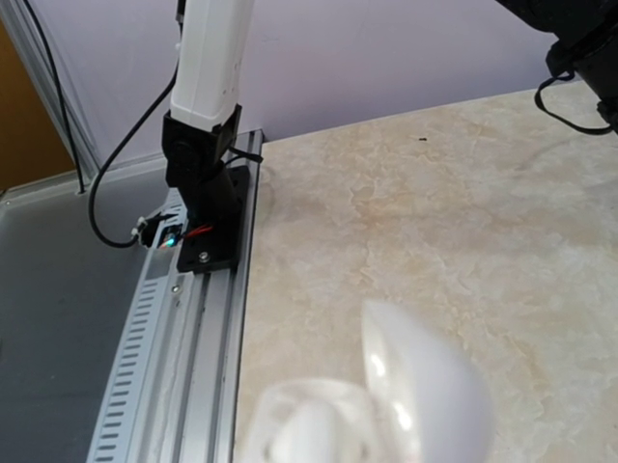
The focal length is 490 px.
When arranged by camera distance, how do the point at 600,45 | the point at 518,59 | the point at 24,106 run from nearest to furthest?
1. the point at 600,45
2. the point at 518,59
3. the point at 24,106

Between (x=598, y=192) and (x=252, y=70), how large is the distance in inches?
19.70

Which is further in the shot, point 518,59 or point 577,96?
point 518,59

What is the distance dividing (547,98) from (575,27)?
372 mm

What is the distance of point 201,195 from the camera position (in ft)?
1.805

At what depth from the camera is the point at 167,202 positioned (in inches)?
26.18

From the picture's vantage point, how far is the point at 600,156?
520 millimetres

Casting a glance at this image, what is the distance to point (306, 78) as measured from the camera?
725mm

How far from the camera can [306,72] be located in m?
0.719

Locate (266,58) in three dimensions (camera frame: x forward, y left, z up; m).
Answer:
(0.705, 0.057, 0.257)

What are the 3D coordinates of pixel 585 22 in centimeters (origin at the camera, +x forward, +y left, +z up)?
(30.9, -20.2, 15.0)

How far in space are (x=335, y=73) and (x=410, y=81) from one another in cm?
11.6

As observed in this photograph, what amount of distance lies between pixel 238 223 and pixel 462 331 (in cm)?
28.6

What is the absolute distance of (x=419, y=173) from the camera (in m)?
0.577

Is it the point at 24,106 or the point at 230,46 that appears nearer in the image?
the point at 230,46

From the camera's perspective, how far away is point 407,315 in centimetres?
41.6

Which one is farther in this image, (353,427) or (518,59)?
(518,59)

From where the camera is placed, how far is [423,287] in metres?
0.437

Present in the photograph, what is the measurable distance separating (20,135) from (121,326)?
739 mm

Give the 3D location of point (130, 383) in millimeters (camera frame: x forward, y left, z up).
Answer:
(426, 158, -139)

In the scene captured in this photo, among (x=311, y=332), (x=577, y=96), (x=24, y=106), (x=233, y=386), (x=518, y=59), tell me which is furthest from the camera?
(x=24, y=106)

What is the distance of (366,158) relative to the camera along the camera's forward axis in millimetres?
632

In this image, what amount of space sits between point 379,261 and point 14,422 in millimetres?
389
